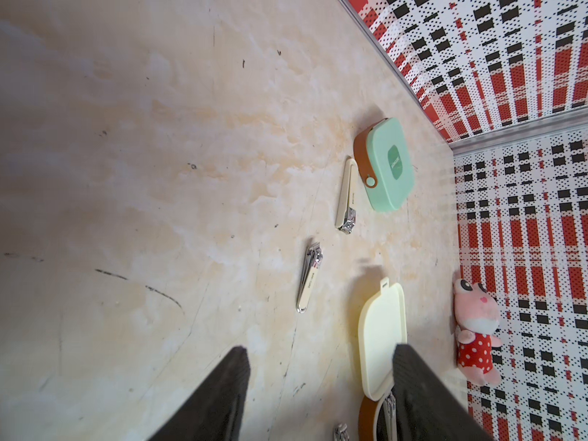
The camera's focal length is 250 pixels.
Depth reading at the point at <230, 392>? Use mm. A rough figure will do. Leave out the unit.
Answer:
79
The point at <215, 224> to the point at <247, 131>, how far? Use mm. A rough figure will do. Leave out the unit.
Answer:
75
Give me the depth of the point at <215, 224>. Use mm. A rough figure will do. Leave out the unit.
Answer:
177
